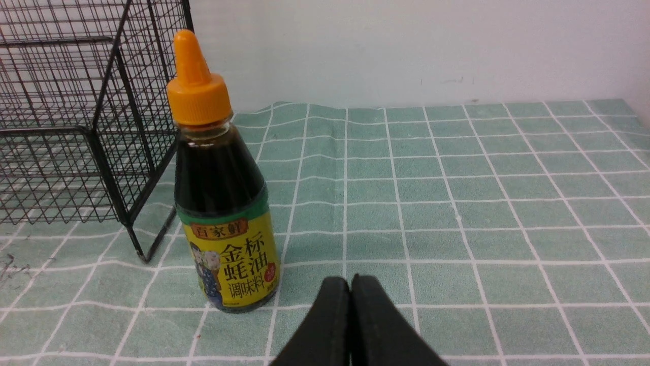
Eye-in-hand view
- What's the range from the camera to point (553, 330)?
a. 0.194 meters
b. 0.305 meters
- b
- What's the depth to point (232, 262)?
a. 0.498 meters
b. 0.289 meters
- b
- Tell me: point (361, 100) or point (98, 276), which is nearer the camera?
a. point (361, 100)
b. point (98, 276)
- b
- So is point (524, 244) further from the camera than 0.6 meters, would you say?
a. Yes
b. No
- b
